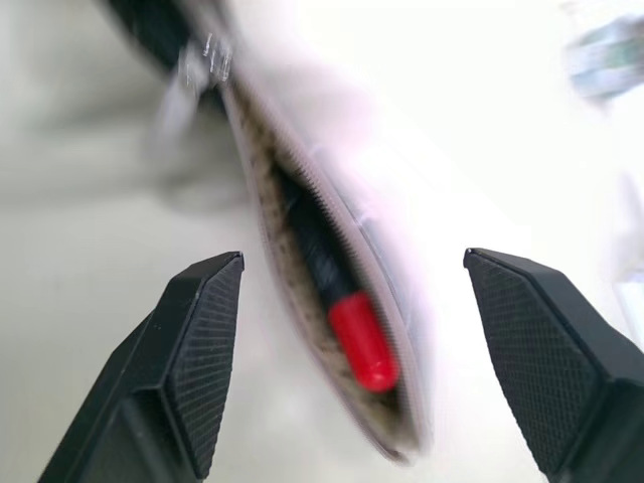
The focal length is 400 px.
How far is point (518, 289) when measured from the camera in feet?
0.248

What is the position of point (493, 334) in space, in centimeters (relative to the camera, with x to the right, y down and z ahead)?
(4.0, 2.1, 8.8)

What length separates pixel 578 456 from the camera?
0.062 m

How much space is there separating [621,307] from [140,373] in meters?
0.526

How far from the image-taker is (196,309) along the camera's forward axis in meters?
0.070

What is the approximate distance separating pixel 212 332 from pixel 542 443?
0.063 metres

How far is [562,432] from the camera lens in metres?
0.063

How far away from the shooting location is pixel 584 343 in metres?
0.060

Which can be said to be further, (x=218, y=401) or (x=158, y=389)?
(x=218, y=401)

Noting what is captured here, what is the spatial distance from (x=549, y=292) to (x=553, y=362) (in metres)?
0.013

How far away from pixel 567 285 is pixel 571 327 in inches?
0.51

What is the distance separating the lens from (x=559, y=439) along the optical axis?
6.4cm

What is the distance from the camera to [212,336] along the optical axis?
76 mm

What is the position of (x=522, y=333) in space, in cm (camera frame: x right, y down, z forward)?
(3.9, 1.7, 7.5)

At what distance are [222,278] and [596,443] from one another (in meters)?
0.071

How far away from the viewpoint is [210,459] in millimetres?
73

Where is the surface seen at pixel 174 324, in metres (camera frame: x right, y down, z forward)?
(-0.024, 0.014, 0.066)

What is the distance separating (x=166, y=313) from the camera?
69 mm

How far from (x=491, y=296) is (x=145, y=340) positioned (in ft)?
0.235
